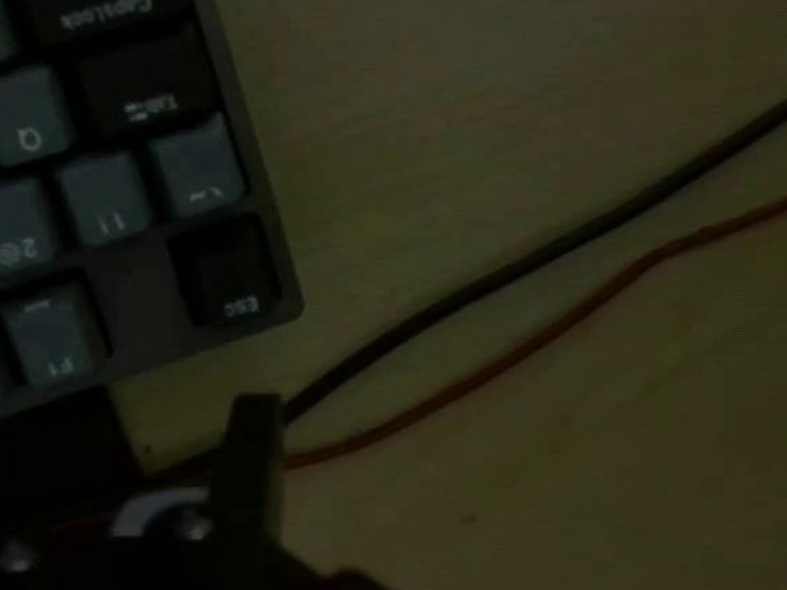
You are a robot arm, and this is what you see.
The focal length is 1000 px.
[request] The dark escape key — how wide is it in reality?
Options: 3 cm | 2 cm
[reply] 2 cm
